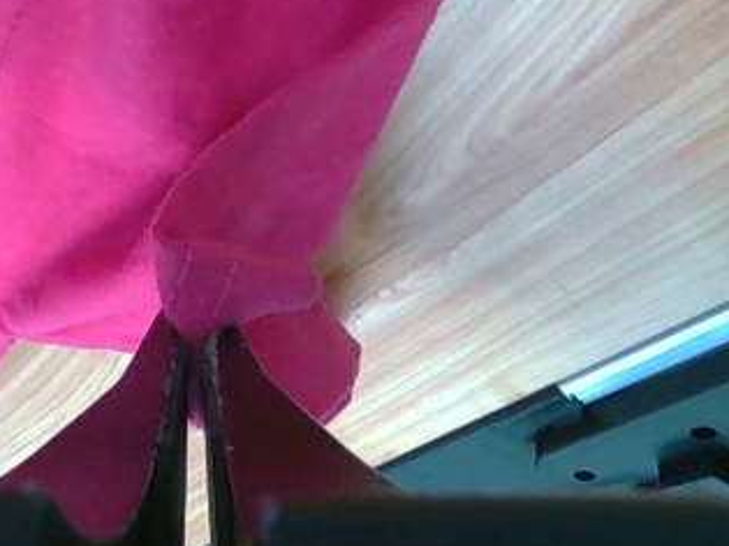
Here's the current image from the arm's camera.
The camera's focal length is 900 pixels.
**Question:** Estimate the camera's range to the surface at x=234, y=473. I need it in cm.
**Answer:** about 8.1cm

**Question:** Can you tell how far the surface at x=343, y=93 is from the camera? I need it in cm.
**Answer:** about 16.5cm

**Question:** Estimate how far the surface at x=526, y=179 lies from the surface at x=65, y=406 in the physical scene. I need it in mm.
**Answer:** about 201mm

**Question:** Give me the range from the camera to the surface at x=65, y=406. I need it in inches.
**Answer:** about 12.8in

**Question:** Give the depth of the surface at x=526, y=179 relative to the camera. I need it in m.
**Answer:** about 0.206m

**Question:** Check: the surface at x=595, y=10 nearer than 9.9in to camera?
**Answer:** yes

